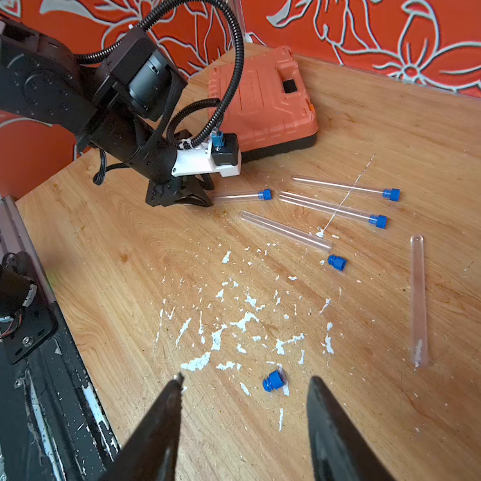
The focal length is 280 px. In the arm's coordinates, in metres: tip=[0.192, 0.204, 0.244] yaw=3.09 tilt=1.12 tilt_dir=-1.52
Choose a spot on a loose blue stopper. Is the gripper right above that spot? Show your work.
Loose blue stopper: pixel (273, 382)
Where the gripper would land: (294, 437)
Offset right in the image ≈ -0.016 m
Offset up in the image ≈ 0.045 m
Image right, in the arm's axes = (cos(yaw), sin(yaw)) = (cos(3.09), sin(3.09)) = (-0.999, 0.052)
Image up, in the arm's axes = (-sin(yaw), cos(yaw)) = (-0.052, -0.999)
Move = offset right × image right + offset up × image up = -0.016 × (-0.999, 0.052) + 0.045 × (-0.052, -0.999) = (0.014, -0.046) m
Goal = tip + move = (0.192, 0.204) + (0.014, -0.046) = (0.206, 0.158) m
Distance to move = √(0.014² + (-0.046)²) = 0.048 m
Lined up (within 0.02 m)? 0.048 ≥ 0.02, so no
